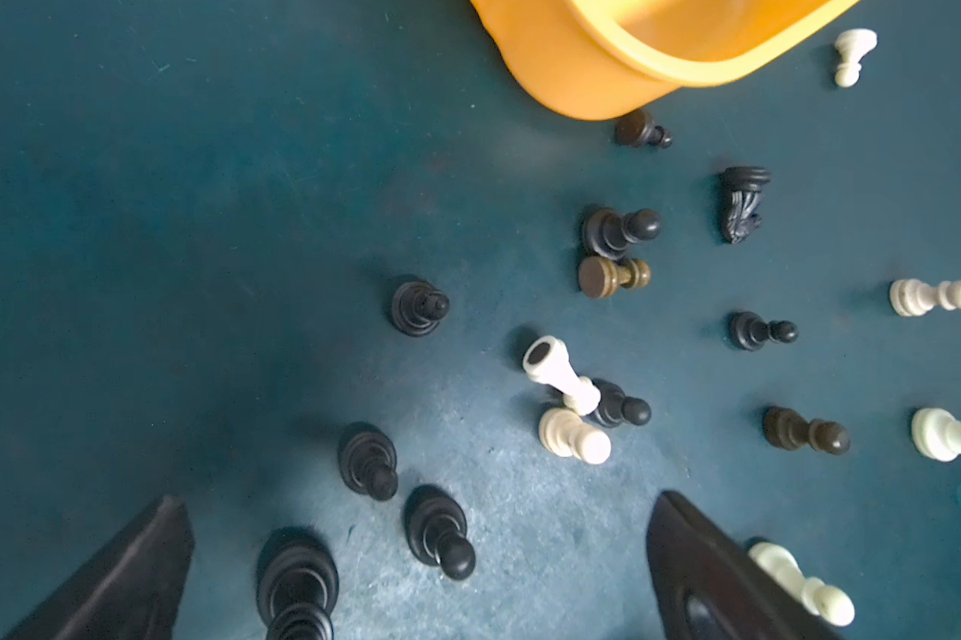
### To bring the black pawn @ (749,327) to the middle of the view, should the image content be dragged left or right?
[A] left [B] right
A

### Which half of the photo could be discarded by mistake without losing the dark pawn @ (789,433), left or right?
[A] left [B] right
A

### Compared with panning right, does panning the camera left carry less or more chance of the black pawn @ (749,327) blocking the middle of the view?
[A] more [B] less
B

